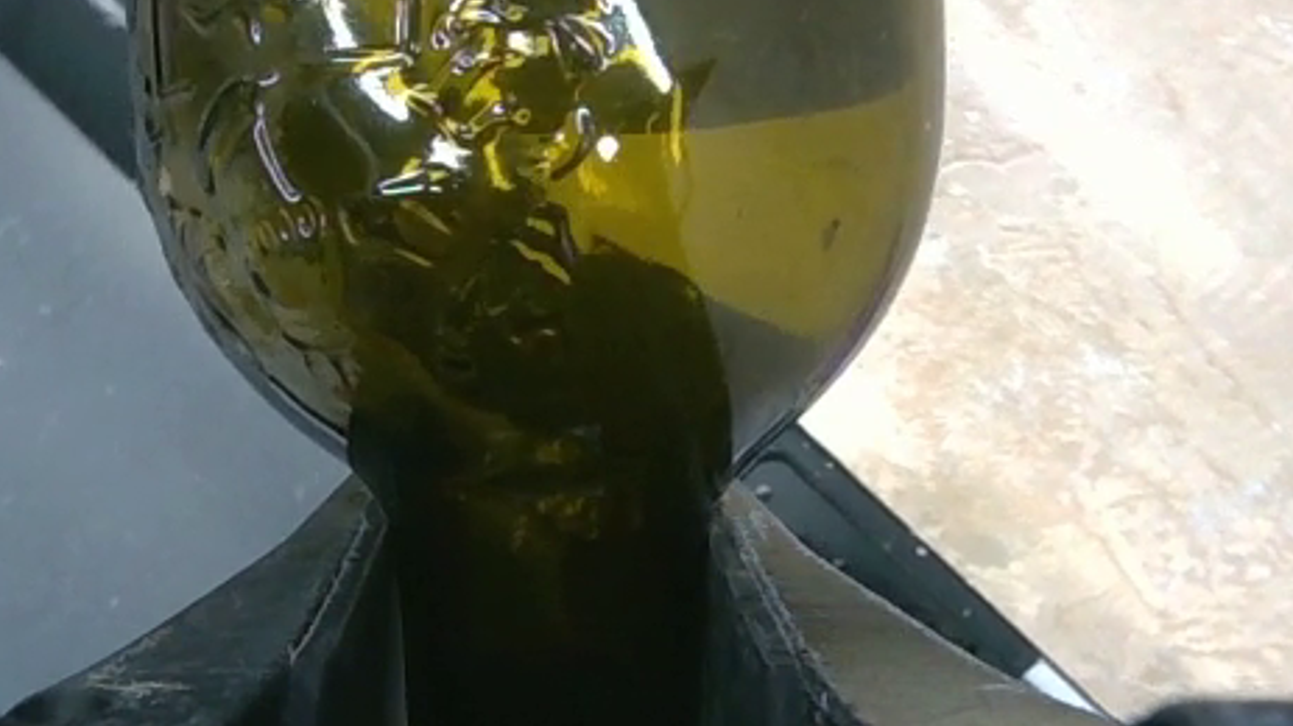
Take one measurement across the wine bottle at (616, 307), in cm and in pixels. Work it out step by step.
Actual span ≈ 6.1 cm
Edge pixels: (202, 315), (884, 302)
Span in the image = √((884 - 202)² + (315 - 302)²) = 682 px
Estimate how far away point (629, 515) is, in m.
0.10
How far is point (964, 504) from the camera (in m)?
0.46
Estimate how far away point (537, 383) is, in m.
0.10
